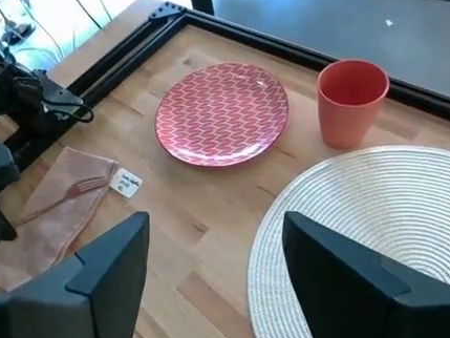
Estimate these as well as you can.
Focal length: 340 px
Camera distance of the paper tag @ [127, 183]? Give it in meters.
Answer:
Close to 0.534 m.
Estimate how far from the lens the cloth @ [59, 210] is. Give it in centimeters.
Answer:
Close to 53.7 cm.
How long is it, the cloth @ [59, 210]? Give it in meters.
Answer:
About 0.239 m, I think.
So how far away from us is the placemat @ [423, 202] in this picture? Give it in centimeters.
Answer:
About 40.8 cm from the camera.
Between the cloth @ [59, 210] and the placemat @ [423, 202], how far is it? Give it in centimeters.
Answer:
Just about 50.6 cm.
